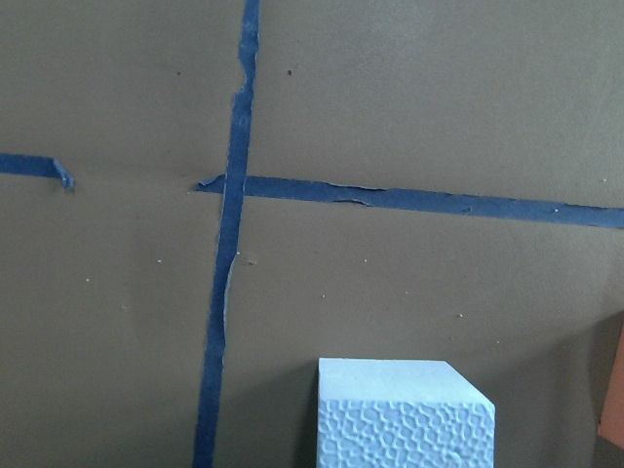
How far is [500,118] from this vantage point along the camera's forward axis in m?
0.218

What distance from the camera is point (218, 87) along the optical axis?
0.724 ft

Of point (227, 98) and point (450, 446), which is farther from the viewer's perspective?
point (227, 98)

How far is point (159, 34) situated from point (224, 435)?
0.196 meters

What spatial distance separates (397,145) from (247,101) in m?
0.076

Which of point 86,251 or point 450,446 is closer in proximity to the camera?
point 450,446

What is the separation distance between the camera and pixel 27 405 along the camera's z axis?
21.3 centimetres

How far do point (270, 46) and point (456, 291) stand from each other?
0.149 metres

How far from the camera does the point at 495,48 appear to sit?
220 mm

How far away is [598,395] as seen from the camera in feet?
0.688

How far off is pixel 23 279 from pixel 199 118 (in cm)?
11.5

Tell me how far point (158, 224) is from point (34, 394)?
9.9cm

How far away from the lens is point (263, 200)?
0.713ft

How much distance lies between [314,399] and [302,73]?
0.156 meters

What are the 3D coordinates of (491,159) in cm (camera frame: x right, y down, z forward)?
(8.6, -3.5, 21.7)

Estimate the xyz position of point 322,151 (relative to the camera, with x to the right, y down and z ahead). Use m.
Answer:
(0.004, -0.039, 0.218)

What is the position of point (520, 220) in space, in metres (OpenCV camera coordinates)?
(0.099, -0.006, 0.215)

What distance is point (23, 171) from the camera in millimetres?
220

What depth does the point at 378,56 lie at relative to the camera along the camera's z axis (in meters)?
0.220

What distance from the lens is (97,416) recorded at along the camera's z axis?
21.3 cm

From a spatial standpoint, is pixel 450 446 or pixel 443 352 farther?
pixel 443 352
